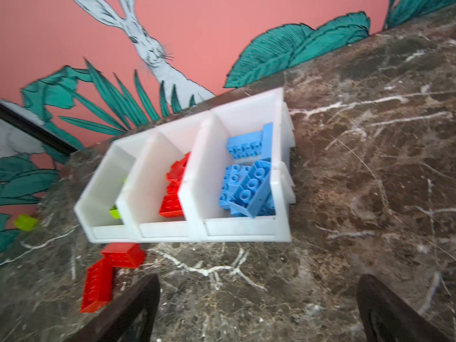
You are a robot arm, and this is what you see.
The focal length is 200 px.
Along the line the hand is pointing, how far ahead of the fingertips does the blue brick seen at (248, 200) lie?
~12.6 cm

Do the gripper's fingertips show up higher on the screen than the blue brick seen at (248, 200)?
no

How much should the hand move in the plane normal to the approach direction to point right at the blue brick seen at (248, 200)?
0.7 cm left, 4.2 cm down

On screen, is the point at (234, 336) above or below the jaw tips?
below

